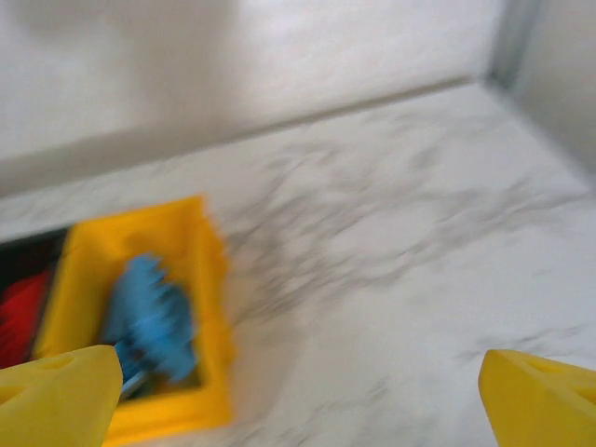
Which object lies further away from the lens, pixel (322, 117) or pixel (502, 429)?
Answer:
pixel (322, 117)
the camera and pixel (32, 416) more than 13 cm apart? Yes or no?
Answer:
no
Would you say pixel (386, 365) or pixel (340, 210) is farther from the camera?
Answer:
pixel (340, 210)
